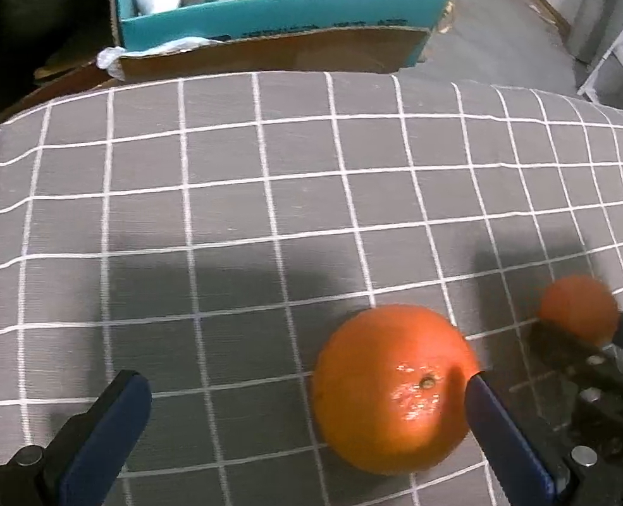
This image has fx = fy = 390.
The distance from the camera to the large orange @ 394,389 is twelve centimetres.
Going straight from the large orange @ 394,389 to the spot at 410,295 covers eight centimetres.
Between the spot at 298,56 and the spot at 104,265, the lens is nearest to the spot at 104,265.
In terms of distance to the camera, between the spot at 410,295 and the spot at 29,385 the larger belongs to the spot at 410,295.
